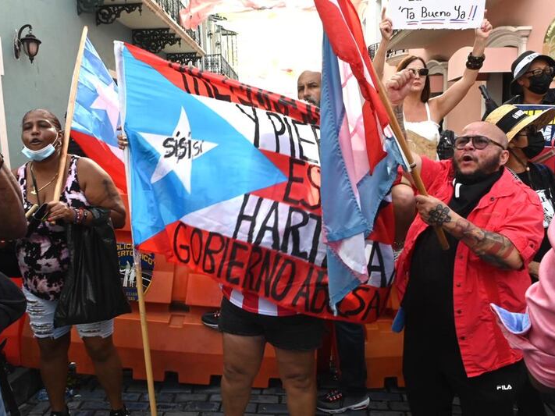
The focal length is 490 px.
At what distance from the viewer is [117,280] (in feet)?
10.1

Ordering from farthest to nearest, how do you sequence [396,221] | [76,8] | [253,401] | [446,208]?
[76,8], [253,401], [396,221], [446,208]

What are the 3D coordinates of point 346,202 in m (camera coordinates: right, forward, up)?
(0.29, 2.08, 0.02)

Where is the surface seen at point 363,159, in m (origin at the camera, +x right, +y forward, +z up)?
(0.38, 2.20, 0.22)

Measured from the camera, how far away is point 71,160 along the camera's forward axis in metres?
3.12

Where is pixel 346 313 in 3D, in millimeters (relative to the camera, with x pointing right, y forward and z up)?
(334, 2369, -507)

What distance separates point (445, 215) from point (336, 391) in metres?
1.95

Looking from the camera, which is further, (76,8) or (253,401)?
(76,8)

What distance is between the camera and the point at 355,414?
334 cm

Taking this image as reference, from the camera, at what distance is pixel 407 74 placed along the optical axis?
8.53ft

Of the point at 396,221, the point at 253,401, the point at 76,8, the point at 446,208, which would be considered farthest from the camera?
the point at 76,8

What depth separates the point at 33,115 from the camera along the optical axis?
3.08 metres

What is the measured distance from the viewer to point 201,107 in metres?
2.62

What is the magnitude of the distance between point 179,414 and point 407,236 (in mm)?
1986

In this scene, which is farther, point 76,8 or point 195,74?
point 76,8

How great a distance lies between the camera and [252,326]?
2515mm

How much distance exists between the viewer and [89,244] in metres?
2.97

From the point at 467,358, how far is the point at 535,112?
1901mm

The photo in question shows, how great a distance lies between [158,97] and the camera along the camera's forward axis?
2.70m

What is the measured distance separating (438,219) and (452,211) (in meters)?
0.09

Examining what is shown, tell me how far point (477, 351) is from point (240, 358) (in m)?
1.14

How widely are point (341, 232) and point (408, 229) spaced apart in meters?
0.68

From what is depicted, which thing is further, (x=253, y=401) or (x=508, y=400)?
(x=253, y=401)
